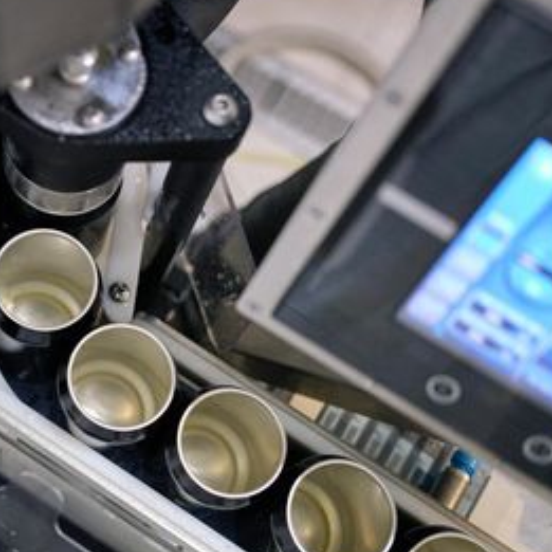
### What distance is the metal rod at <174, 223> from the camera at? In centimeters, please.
92.0 cm

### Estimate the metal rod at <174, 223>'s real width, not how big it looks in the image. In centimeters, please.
2.2 cm

